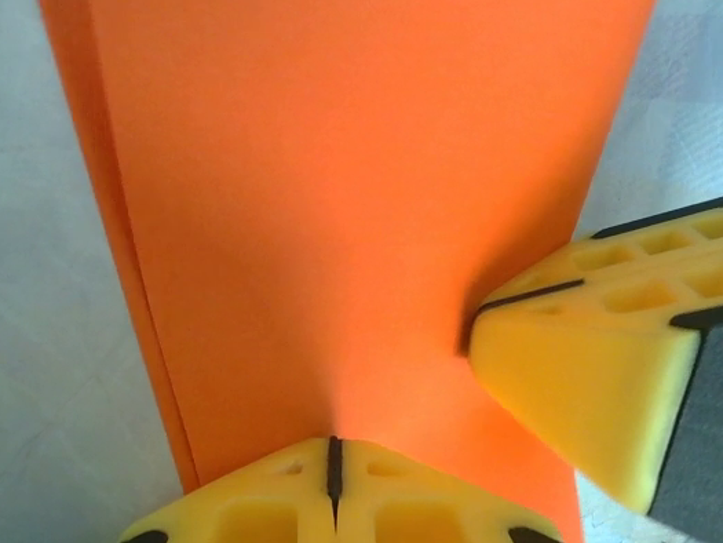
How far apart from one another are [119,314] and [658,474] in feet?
0.281

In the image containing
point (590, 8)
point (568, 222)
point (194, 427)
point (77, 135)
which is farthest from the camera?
point (568, 222)

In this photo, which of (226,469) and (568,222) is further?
(568,222)

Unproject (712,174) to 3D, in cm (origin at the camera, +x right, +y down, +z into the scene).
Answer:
(12.8, -3.5, 20.3)

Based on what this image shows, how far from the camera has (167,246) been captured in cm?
6.1

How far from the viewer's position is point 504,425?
0.138 m

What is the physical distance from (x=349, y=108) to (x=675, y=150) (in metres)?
0.137

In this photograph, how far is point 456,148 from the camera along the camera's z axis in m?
0.089

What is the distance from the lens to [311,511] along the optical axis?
0.221 ft

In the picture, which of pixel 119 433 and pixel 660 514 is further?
pixel 660 514

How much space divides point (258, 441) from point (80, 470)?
1.02 inches

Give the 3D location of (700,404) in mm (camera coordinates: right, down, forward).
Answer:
(51, 20, 84)

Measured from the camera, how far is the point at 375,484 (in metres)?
0.074

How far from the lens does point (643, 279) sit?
10.0cm

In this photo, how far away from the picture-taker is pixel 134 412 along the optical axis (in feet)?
0.213

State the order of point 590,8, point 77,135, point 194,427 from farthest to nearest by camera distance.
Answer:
1. point 590,8
2. point 194,427
3. point 77,135

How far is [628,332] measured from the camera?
8.5cm

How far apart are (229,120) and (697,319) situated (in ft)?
0.240

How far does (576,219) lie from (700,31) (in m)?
0.076

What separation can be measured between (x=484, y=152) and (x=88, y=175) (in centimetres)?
6.4

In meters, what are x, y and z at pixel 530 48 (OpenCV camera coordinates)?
(0.028, -0.036, 0.089)

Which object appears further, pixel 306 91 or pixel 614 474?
pixel 614 474

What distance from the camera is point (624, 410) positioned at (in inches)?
3.46
